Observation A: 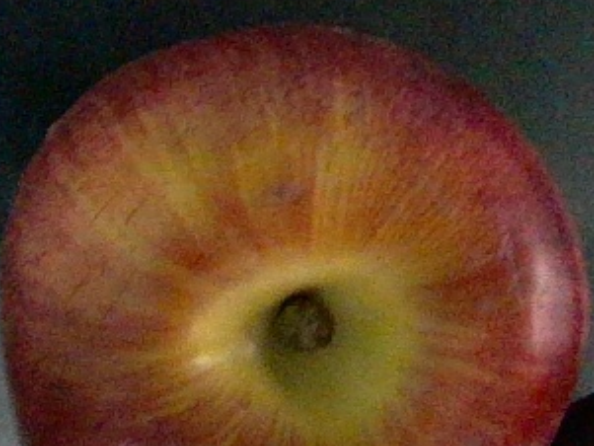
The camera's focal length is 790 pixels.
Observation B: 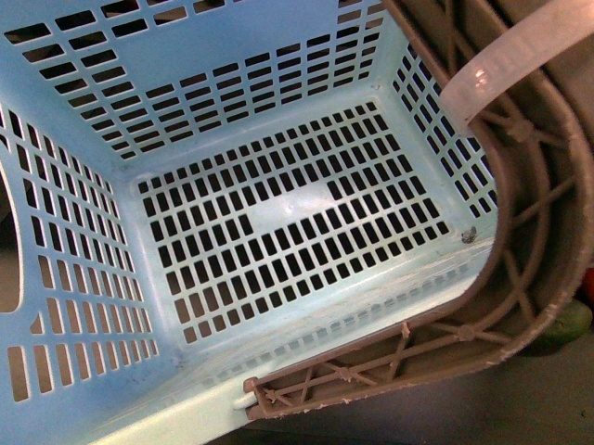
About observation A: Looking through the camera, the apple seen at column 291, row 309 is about 91 mm away.
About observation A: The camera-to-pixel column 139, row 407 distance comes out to 85 mm.
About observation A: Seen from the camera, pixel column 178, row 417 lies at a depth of 86 mm.
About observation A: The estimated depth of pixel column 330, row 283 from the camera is 90 mm.
